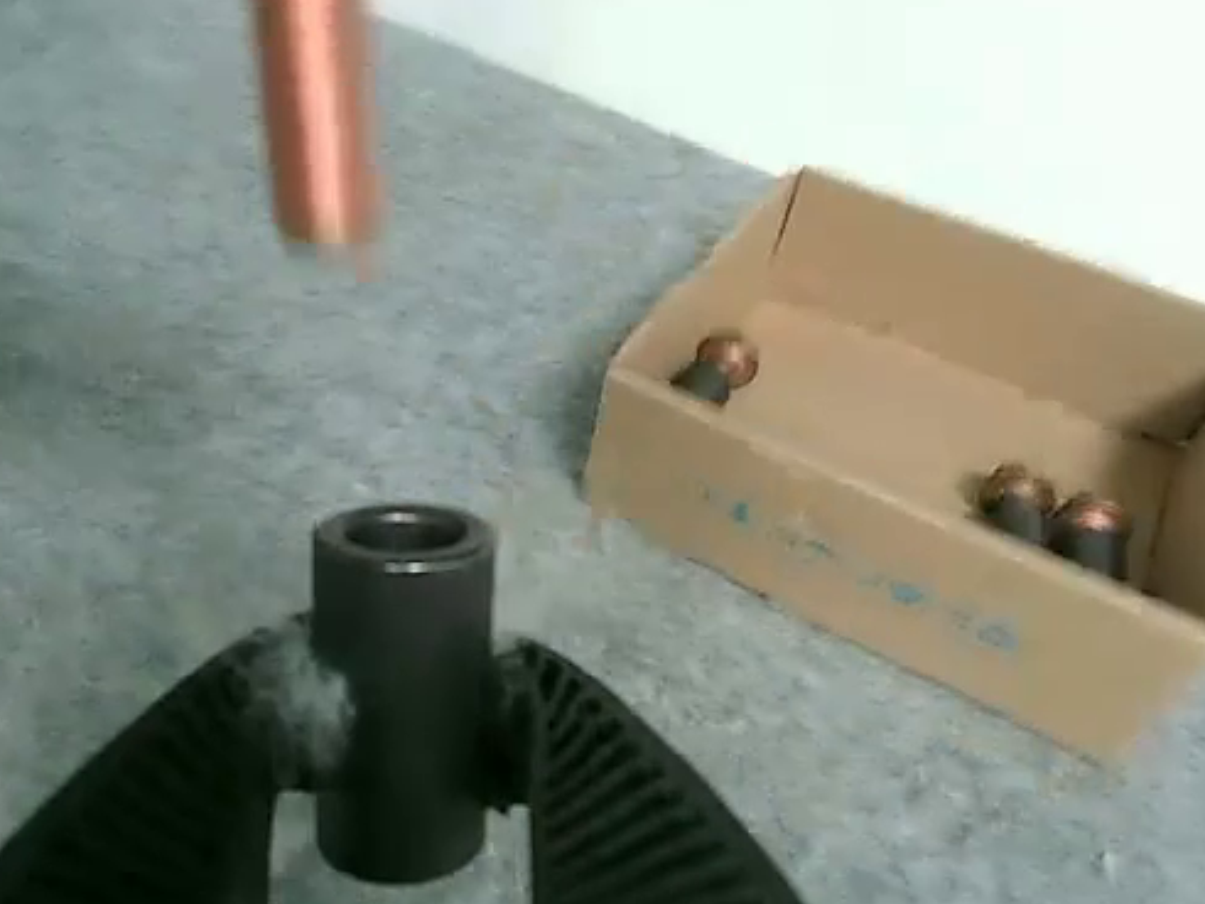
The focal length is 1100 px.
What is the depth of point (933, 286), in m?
0.381
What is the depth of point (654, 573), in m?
0.305
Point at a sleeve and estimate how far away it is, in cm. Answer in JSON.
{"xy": [403, 664], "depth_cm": 10.4}
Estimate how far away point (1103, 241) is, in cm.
42.0
